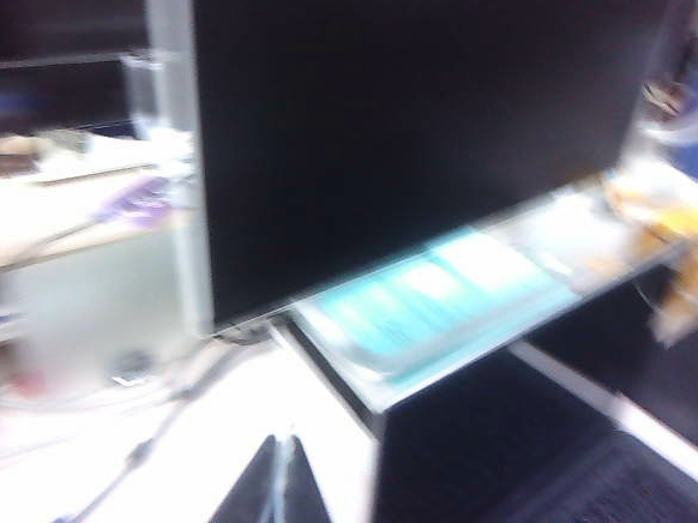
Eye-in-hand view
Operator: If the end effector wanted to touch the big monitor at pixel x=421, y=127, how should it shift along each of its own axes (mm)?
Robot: It's 73 mm right, 51 mm down and 345 mm forward in the gripper's frame.
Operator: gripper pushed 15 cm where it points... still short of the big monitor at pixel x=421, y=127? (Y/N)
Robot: Y
